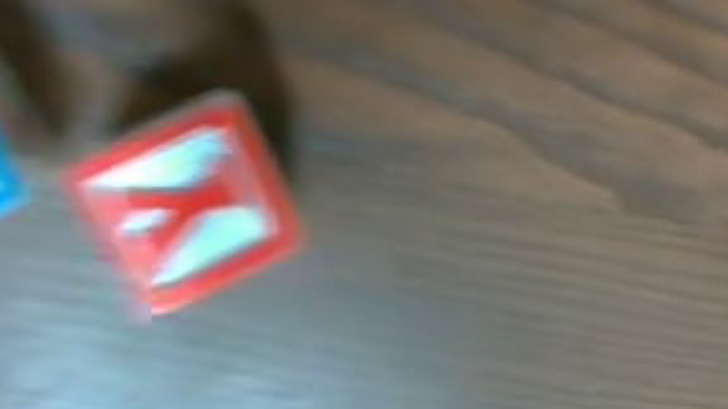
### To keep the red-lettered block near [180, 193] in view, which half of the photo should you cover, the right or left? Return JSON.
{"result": "right"}

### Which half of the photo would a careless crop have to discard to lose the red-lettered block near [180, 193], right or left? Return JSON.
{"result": "left"}

